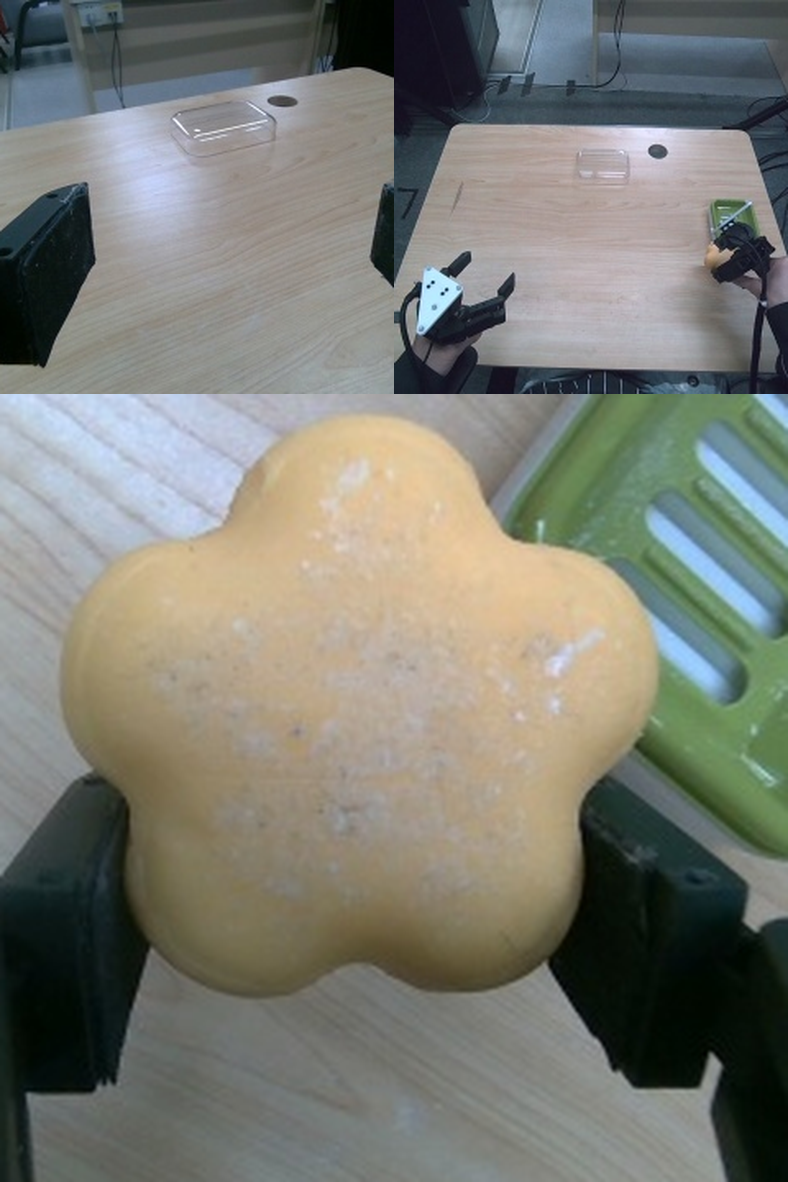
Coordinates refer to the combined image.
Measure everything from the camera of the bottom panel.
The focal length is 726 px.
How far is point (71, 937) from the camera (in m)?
0.069
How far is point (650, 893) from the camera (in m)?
0.073
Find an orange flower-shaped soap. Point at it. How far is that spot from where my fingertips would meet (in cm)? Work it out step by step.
Where the fingertips would meet: pixel (355, 835), depth ≈ 11.2 cm
Orange flower-shaped soap: pixel (360, 702), depth ≈ 7.0 cm
Ahead = object depth - fingertip depth = 7.0 - 11.2 = -4.2 cm
Right of the fingertips ≈ -0.3 cm
Down from the fingertips ≈ -1.5 cm
Straight-line distance = sqrt(ahead^2 + right^2 + down^2) = sqrt((-4.2)^2 + (-0.3)^2 + (-1.5)^2) = 4.5 cm
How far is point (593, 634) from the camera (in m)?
0.072
